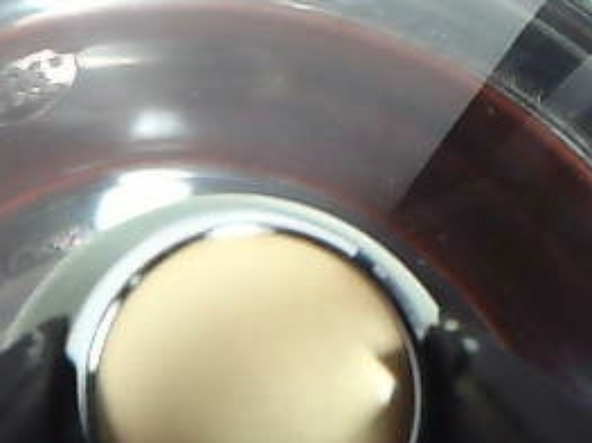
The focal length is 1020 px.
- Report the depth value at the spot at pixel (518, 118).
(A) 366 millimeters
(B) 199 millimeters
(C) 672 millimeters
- B
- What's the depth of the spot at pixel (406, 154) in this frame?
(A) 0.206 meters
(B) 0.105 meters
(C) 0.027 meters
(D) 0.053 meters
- A
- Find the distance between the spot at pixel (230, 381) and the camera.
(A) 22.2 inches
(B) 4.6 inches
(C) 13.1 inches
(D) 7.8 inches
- B
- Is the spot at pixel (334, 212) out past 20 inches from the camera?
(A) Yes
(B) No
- B
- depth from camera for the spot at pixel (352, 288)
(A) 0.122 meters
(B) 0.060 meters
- A
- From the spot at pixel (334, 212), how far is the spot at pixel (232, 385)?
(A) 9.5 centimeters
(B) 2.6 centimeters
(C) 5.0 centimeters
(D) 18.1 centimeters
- A
